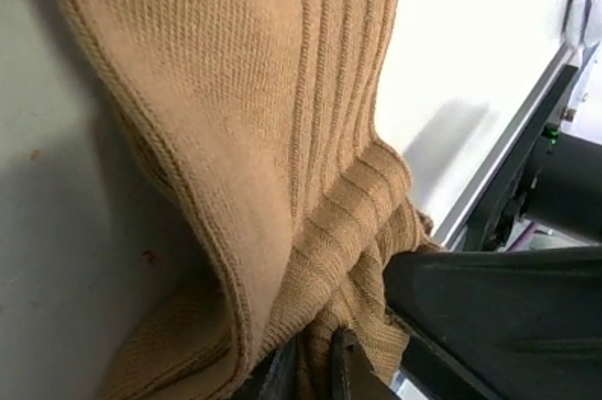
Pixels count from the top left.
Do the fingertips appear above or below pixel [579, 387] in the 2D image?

In the 2D image, the fingertips are above pixel [579, 387].

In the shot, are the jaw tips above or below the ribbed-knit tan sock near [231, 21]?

The jaw tips appear below the ribbed-knit tan sock near [231, 21] in the shot.

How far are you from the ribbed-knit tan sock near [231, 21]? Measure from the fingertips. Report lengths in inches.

It measures 3.4 inches.

